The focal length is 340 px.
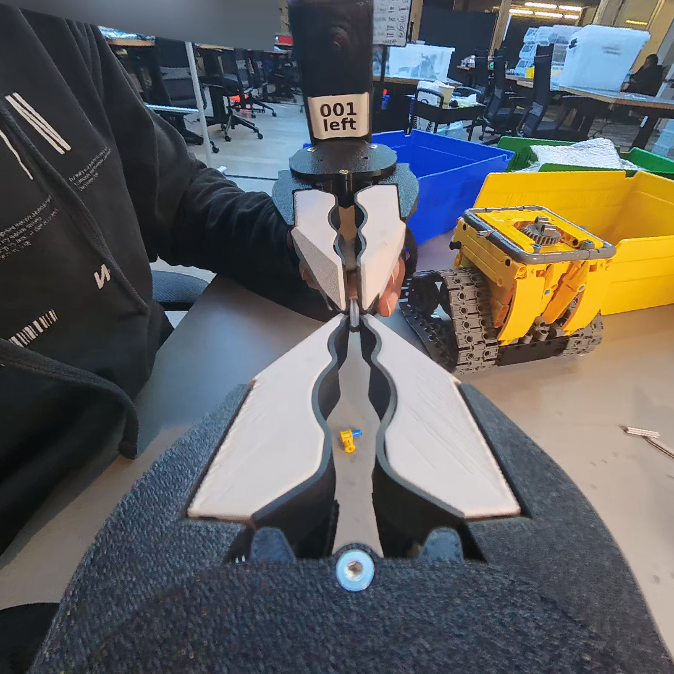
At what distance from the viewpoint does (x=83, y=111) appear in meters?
0.27

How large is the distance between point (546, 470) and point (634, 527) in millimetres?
213

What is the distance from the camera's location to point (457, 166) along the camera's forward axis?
626 millimetres

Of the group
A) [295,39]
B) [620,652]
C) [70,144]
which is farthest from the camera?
[70,144]

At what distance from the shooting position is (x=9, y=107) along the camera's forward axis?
0.712ft

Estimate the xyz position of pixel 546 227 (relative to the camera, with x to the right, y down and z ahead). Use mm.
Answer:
(161, -83, 249)

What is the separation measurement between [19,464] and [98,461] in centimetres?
4.1

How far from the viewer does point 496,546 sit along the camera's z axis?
55mm

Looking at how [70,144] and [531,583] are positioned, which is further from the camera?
[70,144]

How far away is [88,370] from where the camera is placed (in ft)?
0.73

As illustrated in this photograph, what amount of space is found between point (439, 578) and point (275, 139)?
4783 millimetres

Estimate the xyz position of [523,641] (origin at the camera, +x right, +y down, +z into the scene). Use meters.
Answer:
(0.025, 0.040, 0.041)

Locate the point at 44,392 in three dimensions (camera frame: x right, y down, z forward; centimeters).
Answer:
(-16.3, 3.2, 20.3)

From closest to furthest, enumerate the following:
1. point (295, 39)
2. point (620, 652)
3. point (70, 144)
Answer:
1. point (620, 652)
2. point (295, 39)
3. point (70, 144)

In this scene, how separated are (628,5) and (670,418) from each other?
25.657ft

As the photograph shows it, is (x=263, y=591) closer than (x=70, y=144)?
Yes

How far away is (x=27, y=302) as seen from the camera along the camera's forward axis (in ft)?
0.68

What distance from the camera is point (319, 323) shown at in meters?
0.35

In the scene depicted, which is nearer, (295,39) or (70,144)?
(295,39)

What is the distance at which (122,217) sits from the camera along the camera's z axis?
0.957 ft

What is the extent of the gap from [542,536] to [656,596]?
20.8 centimetres

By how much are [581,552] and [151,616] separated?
0.07 m

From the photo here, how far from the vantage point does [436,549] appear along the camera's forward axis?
0.06 meters
